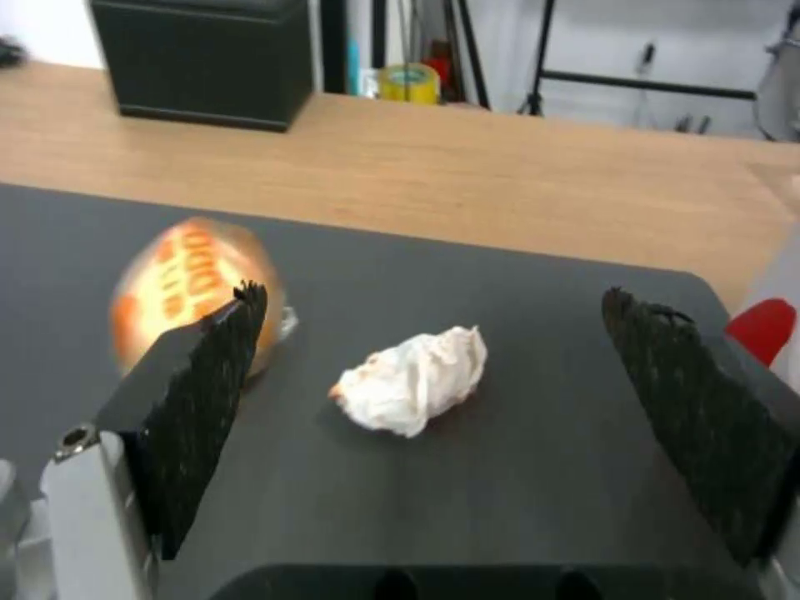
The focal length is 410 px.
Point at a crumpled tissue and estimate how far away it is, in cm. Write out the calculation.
Pixel: (412, 381)
Edges: (352, 420), (482, 339)
Size in pixels = √((482 − 352)² + (420 − 339)²) = 153 px
Physical size ≈ 7.8 cm
Depth = focal length × physical size ÷ size in pixels = 410 × 7.8 ÷ 153 = 20.9 cm
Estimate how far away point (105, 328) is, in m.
0.237
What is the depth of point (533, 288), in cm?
29.1
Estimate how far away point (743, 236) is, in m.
0.368
